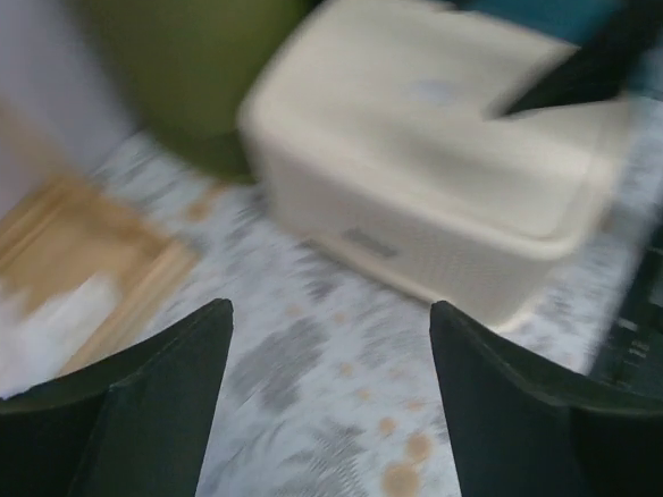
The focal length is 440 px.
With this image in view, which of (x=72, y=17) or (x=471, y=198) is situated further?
(x=72, y=17)

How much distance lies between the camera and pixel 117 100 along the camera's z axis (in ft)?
2.097

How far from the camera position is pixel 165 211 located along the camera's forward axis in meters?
0.626

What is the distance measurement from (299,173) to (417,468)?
333mm

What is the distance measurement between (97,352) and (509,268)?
448mm

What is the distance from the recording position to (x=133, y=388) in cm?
8.0

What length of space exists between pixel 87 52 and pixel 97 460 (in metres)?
0.636

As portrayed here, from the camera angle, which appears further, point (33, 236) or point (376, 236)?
point (33, 236)

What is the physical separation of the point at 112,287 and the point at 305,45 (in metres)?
0.386

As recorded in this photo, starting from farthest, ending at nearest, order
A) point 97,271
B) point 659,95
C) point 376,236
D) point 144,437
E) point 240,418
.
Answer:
point 659,95, point 97,271, point 240,418, point 376,236, point 144,437

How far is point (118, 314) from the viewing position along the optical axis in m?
0.511

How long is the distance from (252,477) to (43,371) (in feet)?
0.832

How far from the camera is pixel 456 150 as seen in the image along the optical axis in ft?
1.301

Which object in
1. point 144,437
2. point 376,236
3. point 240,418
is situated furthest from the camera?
point 240,418

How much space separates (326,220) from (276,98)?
5.46 inches

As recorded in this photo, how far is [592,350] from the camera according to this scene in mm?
500

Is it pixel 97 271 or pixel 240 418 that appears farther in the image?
pixel 97 271

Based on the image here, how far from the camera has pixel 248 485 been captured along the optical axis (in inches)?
18.56

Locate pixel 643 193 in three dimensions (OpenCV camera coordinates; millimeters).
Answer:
(418, -74, 578)

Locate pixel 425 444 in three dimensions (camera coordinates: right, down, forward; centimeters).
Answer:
(10.2, 21.3, 47.3)

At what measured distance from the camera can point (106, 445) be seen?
71 millimetres

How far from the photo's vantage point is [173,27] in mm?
455

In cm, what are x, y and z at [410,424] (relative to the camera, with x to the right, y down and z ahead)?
(8.7, 19.5, 48.3)
